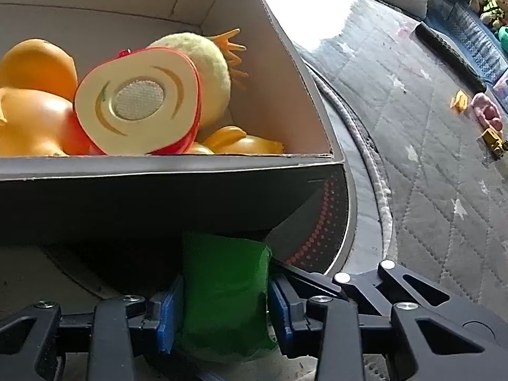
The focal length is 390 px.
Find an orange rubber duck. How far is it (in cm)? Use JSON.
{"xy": [29, 101], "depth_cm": 14.2}
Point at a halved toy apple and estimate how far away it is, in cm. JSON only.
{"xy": [139, 101], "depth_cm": 14.5}
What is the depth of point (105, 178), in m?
0.122
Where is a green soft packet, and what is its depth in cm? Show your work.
Pixel: (225, 296)
Opposite edges: (224, 362), (234, 238)
Span in pixels = √((234 - 224)² + (362 - 238)²) = 124 px
True span ≈ 4.8 cm
Depth = focal length × true span / span in pixels = 390 × 4.8 / 124 = 15.1 cm
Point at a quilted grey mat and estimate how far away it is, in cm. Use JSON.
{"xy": [435, 143], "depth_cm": 36.2}
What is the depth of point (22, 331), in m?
0.079
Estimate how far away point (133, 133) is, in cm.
13.7
